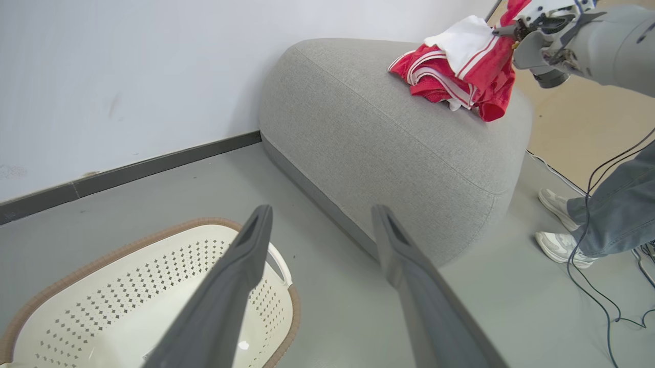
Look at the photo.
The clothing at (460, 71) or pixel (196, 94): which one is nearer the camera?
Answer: clothing at (460, 71)
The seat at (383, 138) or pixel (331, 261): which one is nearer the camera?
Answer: seat at (383, 138)
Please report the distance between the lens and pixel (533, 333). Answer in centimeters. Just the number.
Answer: 62.0
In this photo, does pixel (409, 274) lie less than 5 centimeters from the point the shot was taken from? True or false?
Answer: false
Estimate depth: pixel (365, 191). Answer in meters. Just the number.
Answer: 0.480
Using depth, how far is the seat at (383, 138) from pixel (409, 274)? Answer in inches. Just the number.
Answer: 15.0
